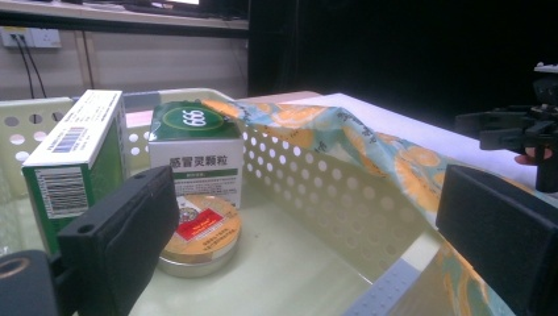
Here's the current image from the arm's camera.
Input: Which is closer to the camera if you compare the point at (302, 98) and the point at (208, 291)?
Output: the point at (208, 291)
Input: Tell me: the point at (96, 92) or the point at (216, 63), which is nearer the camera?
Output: the point at (96, 92)
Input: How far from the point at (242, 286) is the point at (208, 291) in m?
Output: 0.024 metres
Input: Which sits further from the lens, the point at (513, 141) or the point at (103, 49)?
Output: the point at (103, 49)
